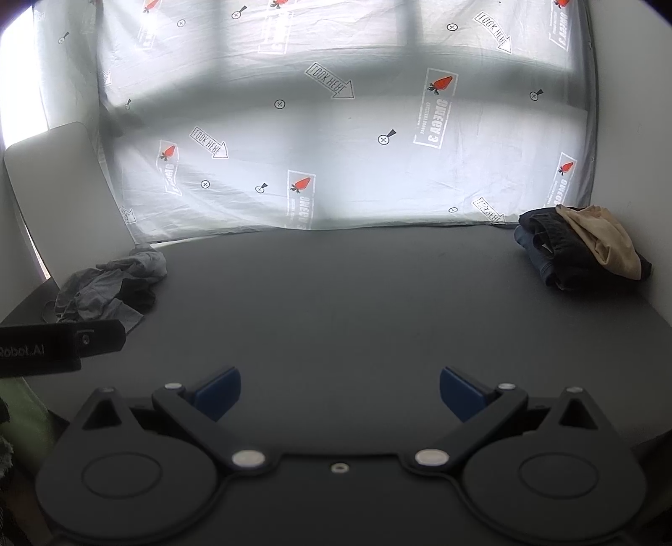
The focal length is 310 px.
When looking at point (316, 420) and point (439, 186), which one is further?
point (439, 186)

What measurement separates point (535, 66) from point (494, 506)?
96.1 centimetres

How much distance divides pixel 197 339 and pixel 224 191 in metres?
0.52

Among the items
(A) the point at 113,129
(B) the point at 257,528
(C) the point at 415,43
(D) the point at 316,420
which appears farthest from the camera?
(A) the point at 113,129

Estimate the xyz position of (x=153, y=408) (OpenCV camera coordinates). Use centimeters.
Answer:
(-5.5, 3.5, 7.4)

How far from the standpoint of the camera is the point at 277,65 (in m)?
0.65

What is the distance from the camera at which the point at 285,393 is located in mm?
463

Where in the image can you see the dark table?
(336, 303)

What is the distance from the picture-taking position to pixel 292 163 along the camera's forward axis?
816mm

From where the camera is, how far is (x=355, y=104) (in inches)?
27.68

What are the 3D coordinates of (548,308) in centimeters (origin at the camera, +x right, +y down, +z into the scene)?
(44.3, 4.4, 57.3)

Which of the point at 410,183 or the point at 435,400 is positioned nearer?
the point at 435,400

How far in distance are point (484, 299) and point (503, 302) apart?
43mm

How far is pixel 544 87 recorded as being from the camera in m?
0.60

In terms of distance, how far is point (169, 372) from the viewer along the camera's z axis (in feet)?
1.68

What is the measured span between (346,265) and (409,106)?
0.44 meters

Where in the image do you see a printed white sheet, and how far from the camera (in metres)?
[336,139], 0.762 metres

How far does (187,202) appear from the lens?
0.92m

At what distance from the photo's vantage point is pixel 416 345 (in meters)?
0.54
